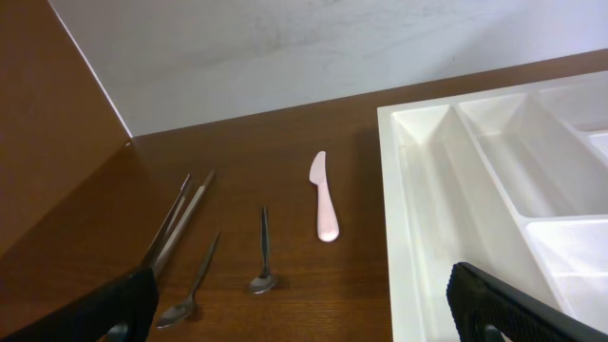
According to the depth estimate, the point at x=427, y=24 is 19 inches from the camera.
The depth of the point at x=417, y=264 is 10 inches.
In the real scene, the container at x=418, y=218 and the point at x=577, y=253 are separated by 5 inches, point to point.
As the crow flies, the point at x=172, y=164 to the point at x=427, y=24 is 19 inches.
